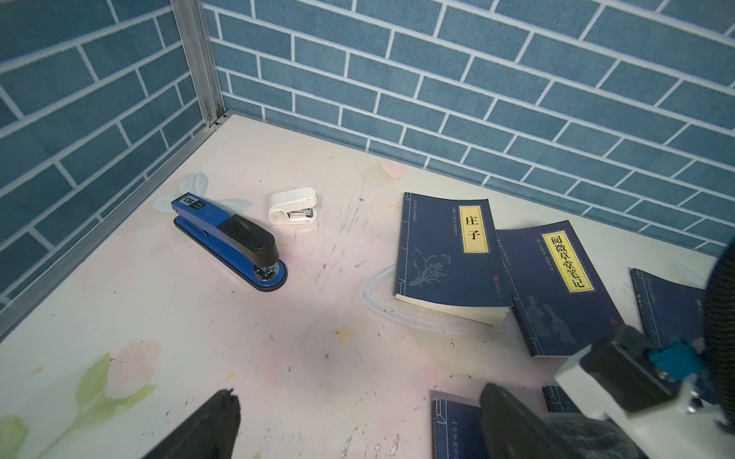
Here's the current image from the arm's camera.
**When you look at this picture and think about how far things are from the camera, which would you say is nearer, point [644, 426] or the small white stapler at [293, 206]?**
Point [644, 426].

**Tell me which of point [138, 222] and point [96, 349] sits nearer to the lens.**
Point [96, 349].

**In this picture, how far from the camera is the blue stapler at [230, 243]?**
269 mm.

**Depth to point [54, 376], please.**
215 mm.

